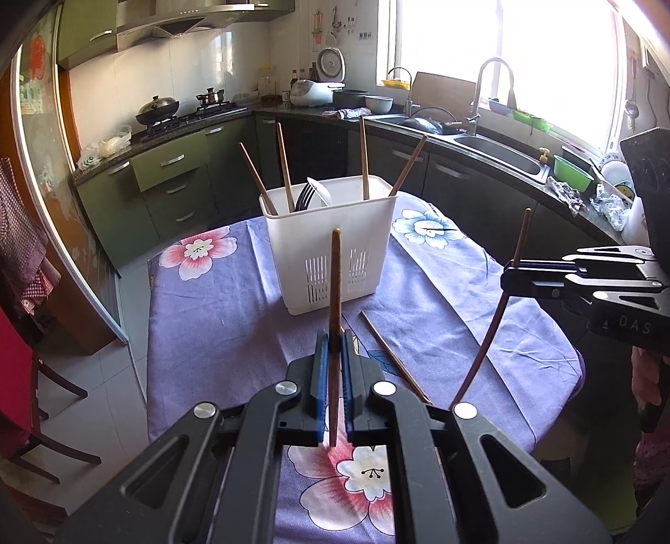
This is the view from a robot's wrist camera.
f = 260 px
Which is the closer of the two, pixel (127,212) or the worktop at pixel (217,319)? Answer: worktop at pixel (217,319)
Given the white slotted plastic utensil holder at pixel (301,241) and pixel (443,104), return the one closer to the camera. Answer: white slotted plastic utensil holder at pixel (301,241)
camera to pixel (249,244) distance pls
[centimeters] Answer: 45.9
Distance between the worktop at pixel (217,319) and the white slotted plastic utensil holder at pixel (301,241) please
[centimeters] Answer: 18.1
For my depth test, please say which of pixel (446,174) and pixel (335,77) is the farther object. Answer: pixel (335,77)
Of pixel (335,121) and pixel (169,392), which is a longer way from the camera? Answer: pixel (335,121)
